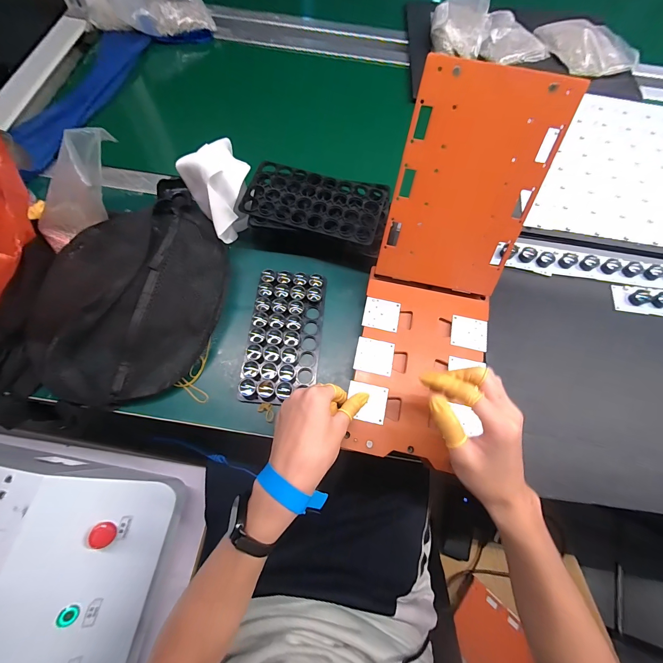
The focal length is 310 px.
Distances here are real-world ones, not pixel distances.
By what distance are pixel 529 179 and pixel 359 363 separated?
285 millimetres

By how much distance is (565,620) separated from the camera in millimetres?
288

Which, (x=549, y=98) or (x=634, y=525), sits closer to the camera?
(x=549, y=98)

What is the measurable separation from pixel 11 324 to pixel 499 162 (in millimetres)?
614

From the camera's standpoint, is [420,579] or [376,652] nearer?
[376,652]

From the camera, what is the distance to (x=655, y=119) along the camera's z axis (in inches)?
23.57

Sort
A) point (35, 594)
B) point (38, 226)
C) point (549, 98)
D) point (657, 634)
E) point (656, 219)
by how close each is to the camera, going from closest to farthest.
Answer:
point (549, 98) → point (35, 594) → point (38, 226) → point (656, 219) → point (657, 634)

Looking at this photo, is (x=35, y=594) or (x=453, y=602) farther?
(x=453, y=602)

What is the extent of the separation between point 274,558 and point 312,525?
0.243 ft

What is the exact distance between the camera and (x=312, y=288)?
0.446m

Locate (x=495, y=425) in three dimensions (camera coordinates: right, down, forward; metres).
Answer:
(0.140, 0.080, 0.261)

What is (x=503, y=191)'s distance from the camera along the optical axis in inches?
13.85

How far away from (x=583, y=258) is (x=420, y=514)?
47.9 cm

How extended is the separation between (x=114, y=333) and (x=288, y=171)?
331 millimetres

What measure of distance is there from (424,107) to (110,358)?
1.544 ft

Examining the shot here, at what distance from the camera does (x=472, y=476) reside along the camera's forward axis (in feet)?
0.914

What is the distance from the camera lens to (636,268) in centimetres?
47.0

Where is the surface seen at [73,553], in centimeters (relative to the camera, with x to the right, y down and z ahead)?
(-32.0, 27.5, 37.9)

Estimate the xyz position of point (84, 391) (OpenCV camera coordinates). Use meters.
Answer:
(-0.301, 0.074, 0.373)

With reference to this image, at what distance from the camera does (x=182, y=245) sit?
42.8cm

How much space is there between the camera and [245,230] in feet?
1.601

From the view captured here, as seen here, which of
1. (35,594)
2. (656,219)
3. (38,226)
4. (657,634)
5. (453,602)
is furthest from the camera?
(657,634)

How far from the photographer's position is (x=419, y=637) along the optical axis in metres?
0.439
